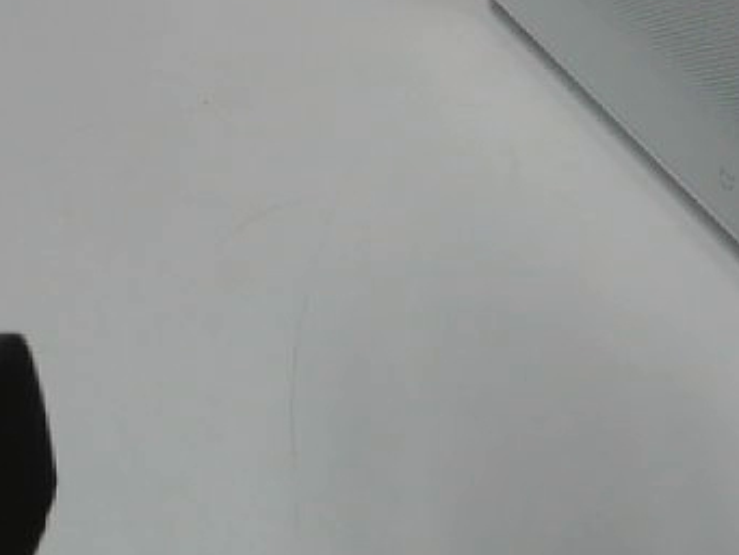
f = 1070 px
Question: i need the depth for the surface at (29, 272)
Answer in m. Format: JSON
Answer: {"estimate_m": 0.460}

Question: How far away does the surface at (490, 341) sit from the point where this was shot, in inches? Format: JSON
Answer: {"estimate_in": 16.6}

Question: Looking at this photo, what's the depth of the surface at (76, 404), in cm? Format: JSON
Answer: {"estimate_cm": 42.2}

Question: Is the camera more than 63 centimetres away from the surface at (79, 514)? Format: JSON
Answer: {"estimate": false}

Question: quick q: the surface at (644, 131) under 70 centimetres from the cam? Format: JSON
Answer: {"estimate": true}

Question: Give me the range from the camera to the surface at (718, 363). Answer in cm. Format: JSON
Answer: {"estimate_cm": 40.7}

